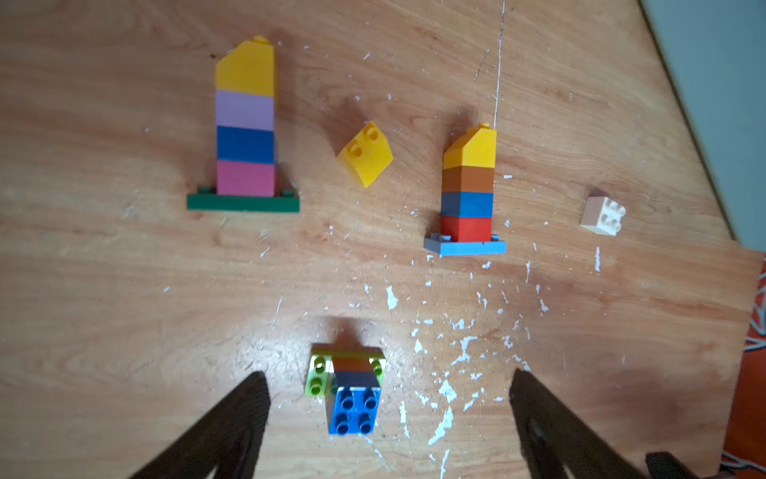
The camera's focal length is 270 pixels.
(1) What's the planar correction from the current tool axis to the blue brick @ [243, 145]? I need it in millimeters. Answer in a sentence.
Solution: In the gripper frame, pointing the fingers straight at the blue brick @ [243, 145] calls for a shift of 88 millimeters left and 58 millimeters up.
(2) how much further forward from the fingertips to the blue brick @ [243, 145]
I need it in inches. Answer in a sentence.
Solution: Depth-wise, along the approach, the blue brick @ [243, 145] lies in front of the fingers by 4.2 inches.
